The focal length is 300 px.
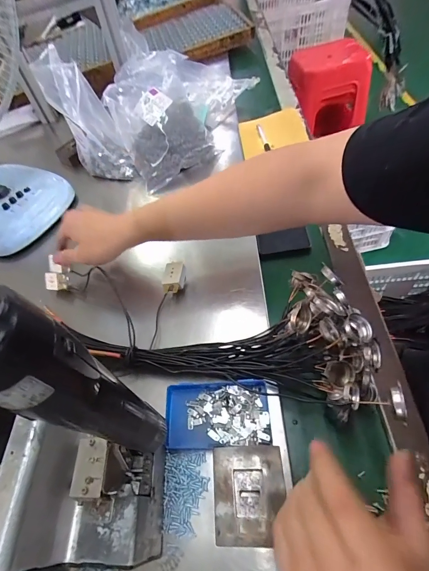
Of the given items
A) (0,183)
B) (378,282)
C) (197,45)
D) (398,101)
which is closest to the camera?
(0,183)

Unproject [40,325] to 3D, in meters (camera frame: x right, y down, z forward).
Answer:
(-0.065, 0.015, 0.104)

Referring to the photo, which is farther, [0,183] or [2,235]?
[0,183]

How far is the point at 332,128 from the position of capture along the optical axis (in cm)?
182.0

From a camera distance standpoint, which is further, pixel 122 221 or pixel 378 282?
pixel 378 282

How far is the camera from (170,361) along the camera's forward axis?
347 mm

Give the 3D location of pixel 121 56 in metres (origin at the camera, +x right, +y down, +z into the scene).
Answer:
(-0.242, -0.568, 0.814)

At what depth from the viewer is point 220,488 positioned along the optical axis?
25.6 centimetres

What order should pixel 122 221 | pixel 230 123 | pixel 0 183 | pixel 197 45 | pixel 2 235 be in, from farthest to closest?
pixel 197 45, pixel 230 123, pixel 0 183, pixel 2 235, pixel 122 221

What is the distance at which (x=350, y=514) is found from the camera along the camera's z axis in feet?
0.57

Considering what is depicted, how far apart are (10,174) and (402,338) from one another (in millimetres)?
1080

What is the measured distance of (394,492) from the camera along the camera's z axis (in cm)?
19.1

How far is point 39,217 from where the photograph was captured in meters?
0.56

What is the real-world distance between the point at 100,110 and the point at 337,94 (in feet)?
4.31

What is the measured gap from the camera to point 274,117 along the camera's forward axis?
74.2 cm

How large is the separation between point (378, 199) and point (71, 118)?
56.7 cm

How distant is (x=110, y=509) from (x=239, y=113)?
0.83 meters

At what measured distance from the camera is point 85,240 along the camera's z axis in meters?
0.40

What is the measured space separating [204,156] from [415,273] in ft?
2.66

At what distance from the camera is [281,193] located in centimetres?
35.5

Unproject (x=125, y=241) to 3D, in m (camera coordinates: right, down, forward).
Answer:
(-0.118, -0.055, 0.388)

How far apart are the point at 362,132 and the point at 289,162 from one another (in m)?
0.07

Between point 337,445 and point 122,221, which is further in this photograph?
point 122,221
